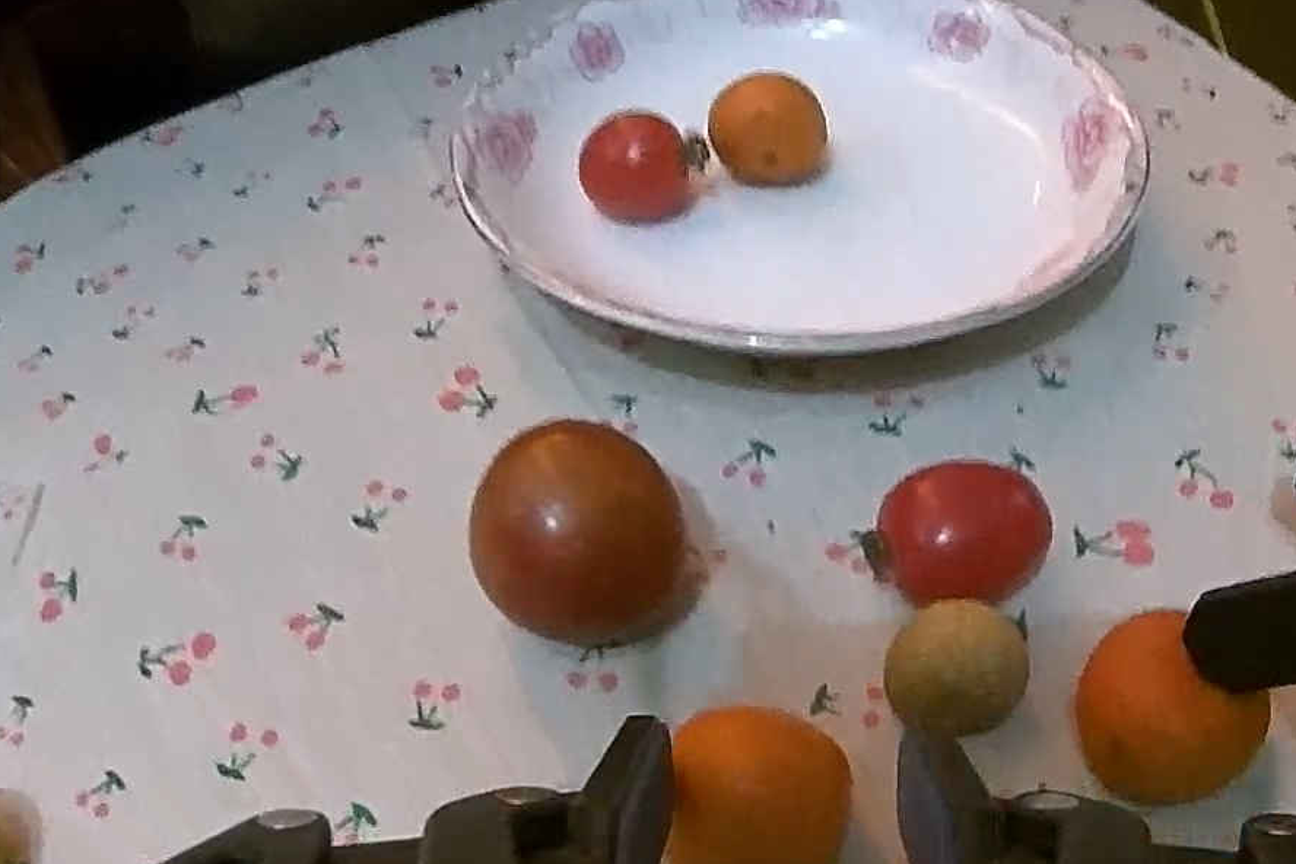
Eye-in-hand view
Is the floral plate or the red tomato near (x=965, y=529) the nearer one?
The red tomato.
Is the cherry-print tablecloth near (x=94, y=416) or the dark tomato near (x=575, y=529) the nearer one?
The dark tomato.
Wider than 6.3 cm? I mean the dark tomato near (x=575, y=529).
Nope.
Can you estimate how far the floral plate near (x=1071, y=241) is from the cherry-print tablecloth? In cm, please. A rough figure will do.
26 cm.
